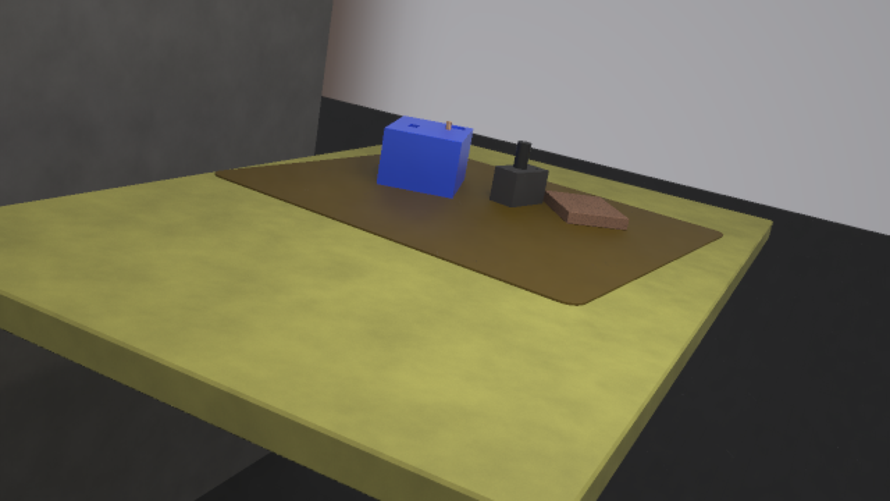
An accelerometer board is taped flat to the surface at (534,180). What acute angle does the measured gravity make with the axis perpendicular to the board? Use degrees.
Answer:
Around 90 degrees
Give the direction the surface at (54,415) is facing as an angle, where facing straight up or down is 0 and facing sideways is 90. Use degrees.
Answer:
Around 90 degrees
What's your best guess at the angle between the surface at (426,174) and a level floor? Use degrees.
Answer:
Around 90 degrees
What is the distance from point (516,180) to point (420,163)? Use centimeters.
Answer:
Around 11 cm
